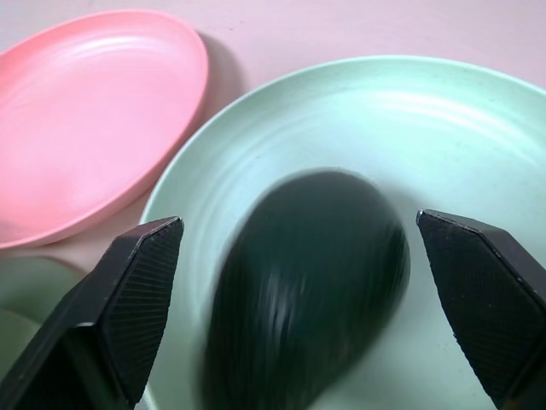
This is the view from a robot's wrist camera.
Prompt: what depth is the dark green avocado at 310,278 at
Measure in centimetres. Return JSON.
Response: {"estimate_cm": 9.2}

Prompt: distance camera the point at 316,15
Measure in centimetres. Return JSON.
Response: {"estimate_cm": 23.1}

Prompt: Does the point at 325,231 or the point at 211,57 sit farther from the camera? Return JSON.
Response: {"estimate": "point at 211,57"}

